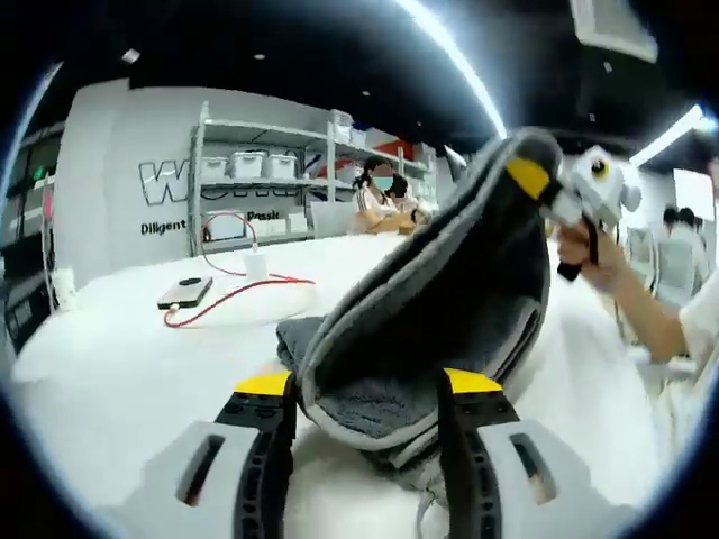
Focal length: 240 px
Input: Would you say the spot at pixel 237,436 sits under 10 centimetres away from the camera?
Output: Yes
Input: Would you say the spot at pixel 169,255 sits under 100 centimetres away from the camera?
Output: No
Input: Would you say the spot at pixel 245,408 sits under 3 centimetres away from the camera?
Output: No
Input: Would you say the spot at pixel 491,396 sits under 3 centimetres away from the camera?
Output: No
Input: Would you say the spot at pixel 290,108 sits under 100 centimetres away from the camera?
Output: No
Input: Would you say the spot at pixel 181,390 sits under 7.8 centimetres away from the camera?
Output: No
